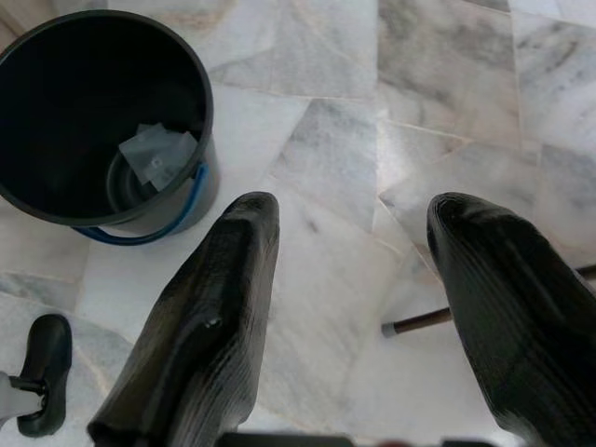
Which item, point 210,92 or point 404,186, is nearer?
point 210,92

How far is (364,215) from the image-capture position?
73.4 centimetres

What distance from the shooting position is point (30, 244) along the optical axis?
69.3 centimetres

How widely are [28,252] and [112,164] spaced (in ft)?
0.718

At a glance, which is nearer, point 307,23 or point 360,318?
point 360,318

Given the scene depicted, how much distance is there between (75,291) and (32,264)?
97 mm

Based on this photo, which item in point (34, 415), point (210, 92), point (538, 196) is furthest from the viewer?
point (538, 196)

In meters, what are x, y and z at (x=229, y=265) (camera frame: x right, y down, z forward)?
(-0.011, 0.008, 0.065)

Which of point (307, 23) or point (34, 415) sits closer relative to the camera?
point (34, 415)

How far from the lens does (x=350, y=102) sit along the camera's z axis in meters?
0.779

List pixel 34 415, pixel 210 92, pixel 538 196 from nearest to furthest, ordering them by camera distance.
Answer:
pixel 210 92 → pixel 34 415 → pixel 538 196

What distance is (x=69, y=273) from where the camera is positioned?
68.6cm

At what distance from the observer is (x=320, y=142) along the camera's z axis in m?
0.758

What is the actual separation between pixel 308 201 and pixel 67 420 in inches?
22.10

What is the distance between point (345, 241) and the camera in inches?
28.43

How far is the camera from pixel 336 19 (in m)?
0.815

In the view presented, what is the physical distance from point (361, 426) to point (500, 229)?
701 millimetres

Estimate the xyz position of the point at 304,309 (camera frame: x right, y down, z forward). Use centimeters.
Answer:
(2.1, 16.8, 69.3)

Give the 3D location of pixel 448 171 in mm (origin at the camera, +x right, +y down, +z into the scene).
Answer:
(314, -94, 761)

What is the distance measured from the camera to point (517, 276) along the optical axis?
0.201ft

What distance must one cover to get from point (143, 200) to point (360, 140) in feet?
1.438

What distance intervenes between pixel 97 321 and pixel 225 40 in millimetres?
610

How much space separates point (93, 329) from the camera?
2.192ft
